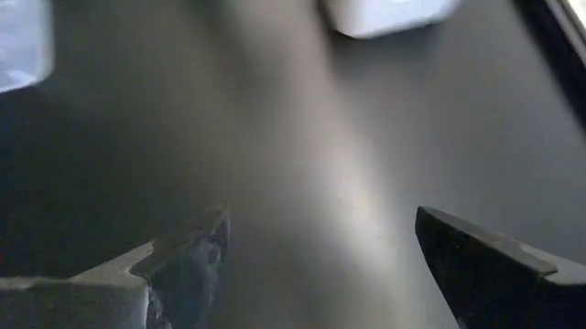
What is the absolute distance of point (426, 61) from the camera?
29.6cm

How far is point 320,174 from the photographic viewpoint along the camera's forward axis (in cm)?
27.2

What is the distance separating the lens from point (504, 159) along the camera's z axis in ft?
0.87

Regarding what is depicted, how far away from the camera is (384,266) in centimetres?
24.6

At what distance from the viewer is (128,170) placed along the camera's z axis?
0.28 m

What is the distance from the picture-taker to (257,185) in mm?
272

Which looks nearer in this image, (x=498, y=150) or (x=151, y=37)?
(x=498, y=150)

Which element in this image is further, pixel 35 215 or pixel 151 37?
pixel 151 37

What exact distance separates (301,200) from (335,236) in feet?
0.14

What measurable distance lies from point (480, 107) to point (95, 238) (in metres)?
0.38

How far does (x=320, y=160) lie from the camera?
275 mm

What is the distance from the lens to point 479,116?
27.7cm

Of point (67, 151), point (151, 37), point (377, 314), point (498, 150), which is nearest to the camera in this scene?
point (377, 314)

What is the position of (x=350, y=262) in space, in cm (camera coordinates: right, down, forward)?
(4.5, 8.1, 24.9)

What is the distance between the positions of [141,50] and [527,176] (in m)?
0.40

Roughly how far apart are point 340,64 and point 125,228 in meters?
0.26

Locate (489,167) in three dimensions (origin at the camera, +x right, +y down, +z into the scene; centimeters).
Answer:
(17.2, 0.1, 26.3)

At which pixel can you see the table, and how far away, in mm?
(320, 247), 254 mm
